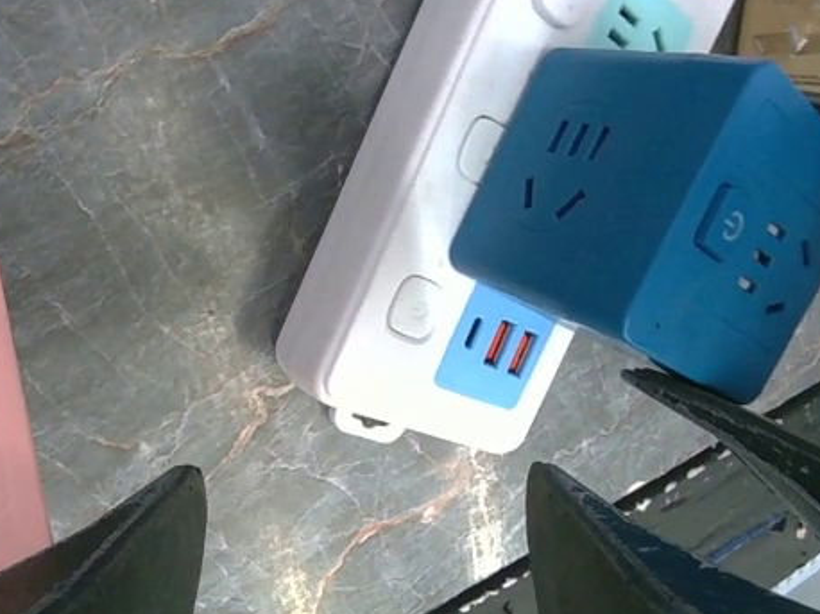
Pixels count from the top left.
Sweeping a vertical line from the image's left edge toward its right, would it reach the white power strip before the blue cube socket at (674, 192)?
yes
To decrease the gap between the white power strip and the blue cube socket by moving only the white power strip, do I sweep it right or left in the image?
right
